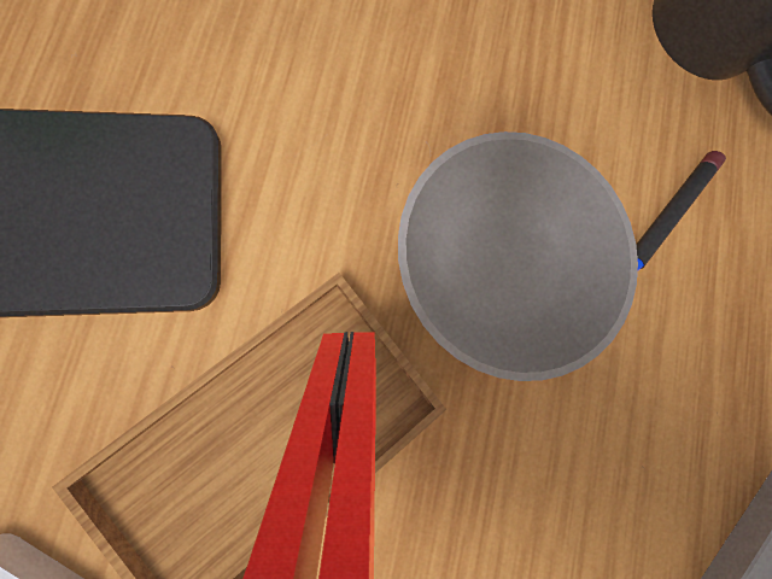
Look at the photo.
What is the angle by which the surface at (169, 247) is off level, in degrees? 0
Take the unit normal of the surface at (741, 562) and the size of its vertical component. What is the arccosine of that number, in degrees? 90
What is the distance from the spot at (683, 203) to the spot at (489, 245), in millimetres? 95
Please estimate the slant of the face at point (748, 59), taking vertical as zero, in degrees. 10
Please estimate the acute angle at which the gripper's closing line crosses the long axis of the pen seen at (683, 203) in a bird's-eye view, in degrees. 46
